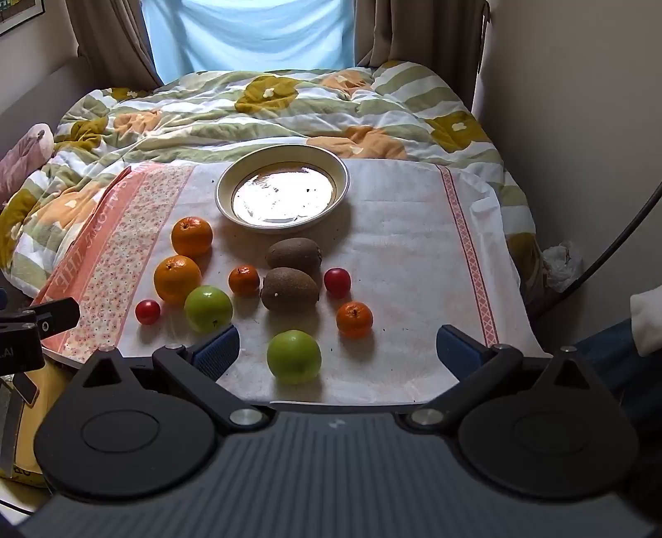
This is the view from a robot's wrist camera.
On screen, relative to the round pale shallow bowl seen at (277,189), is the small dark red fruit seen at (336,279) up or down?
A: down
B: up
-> A
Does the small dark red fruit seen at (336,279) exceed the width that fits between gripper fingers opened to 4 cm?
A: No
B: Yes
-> A
